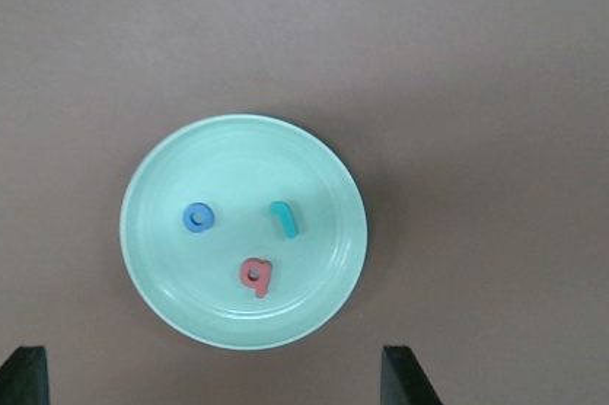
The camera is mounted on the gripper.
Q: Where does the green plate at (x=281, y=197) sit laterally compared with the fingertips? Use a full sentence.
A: Centering the tool tip on the green plate at (x=281, y=197) calls for a sideways translation of 3.4 centimetres right.
